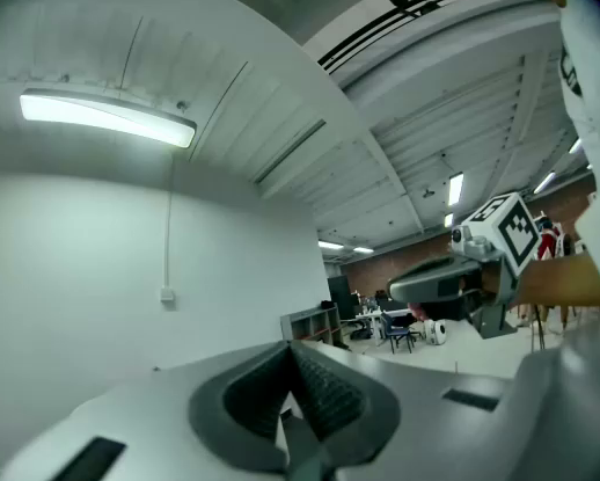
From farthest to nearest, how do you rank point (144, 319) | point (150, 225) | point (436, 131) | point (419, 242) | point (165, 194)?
point (419, 242) → point (436, 131) → point (165, 194) → point (150, 225) → point (144, 319)

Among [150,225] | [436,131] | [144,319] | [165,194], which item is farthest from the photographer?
[436,131]

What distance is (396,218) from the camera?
4212 millimetres

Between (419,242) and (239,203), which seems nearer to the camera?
(239,203)

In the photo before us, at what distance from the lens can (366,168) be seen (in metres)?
2.20

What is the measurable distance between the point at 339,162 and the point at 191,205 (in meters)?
1.68

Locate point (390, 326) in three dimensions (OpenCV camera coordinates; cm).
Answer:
(186.9, 170.8, 309.4)

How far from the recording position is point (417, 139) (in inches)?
68.33

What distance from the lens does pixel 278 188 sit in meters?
1.90

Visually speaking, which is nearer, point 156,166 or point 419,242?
point 156,166

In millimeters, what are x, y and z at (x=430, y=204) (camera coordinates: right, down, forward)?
(3121, -907, 3675)

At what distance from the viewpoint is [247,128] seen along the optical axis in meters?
1.31

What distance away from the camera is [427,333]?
112.16 inches

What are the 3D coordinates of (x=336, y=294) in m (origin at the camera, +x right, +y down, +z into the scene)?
(0.573, 0.841, 2.605)

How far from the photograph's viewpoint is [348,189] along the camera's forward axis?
103.55 inches

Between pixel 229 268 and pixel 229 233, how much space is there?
0.33 meters

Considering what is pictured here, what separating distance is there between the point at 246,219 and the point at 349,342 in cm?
442.7

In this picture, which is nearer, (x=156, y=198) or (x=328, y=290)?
(x=156, y=198)

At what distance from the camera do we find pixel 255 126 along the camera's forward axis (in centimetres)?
132.0

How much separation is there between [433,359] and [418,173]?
3.02 m

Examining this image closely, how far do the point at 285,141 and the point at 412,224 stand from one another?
15.886 ft

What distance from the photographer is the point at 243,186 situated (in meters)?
1.87

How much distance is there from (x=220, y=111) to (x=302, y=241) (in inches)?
67.13
